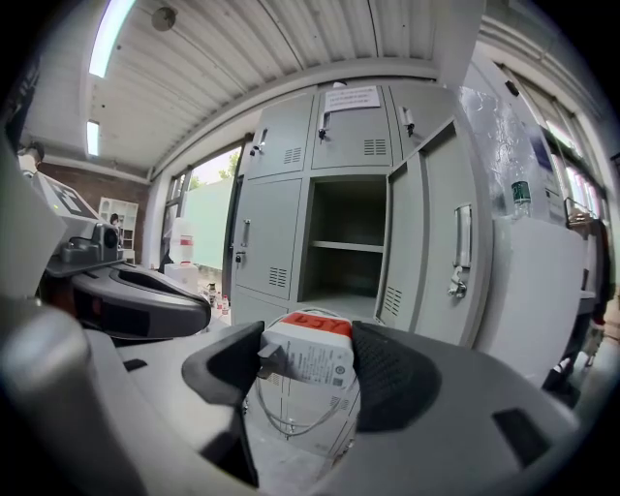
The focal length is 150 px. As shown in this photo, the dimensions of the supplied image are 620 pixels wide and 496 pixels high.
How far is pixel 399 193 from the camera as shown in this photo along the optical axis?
0.33m

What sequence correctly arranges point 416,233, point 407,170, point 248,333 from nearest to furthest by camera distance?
point 248,333
point 416,233
point 407,170

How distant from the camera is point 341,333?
0.276ft

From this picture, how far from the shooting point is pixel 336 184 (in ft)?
1.58

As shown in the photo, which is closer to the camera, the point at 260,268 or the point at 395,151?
the point at 395,151

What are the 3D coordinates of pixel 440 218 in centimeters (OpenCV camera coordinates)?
(22.9, -5.5, 20.4)

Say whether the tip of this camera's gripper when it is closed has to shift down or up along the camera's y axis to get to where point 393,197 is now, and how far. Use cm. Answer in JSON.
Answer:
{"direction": "up", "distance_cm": 19.8}

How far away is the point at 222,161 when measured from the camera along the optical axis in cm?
189.1

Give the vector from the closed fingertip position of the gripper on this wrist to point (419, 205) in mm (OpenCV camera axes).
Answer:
(224, -140, 137)

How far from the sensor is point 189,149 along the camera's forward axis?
1775 mm

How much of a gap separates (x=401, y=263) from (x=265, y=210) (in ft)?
1.53

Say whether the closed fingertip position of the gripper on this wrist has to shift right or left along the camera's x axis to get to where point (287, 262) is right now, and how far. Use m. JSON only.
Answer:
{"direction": "left", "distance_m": 0.068}

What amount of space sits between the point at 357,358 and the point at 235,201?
1.94 m

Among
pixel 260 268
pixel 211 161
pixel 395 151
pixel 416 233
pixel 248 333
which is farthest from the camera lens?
pixel 211 161

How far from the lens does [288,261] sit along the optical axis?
47.8cm

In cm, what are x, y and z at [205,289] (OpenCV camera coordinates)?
(-123.9, 47.2, 150.0)

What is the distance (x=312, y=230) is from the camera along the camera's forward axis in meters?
0.51

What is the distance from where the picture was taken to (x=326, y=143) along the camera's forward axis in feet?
1.46

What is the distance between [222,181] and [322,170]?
2002mm

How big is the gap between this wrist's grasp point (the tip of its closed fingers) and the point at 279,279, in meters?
0.40

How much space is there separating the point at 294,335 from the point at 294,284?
0.40 meters

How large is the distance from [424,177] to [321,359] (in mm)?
343

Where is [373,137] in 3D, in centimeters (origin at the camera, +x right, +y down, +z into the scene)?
(20.7, -36.8, 38.7)

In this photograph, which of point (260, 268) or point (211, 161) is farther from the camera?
point (211, 161)

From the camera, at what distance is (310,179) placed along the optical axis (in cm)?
46.3

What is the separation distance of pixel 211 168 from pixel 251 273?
2.51 m

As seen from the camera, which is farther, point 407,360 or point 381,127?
point 381,127
